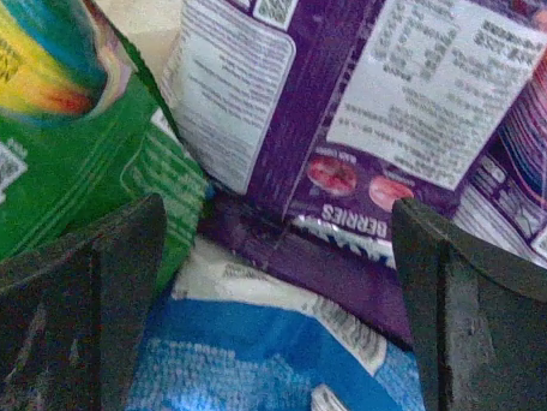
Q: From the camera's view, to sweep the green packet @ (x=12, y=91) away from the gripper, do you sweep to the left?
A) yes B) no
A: A
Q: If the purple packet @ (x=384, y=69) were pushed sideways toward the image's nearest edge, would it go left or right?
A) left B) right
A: B
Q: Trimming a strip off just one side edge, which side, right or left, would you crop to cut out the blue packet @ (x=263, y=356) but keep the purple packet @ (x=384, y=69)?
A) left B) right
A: A
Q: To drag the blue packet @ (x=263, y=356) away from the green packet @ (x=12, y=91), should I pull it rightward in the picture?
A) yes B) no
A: A
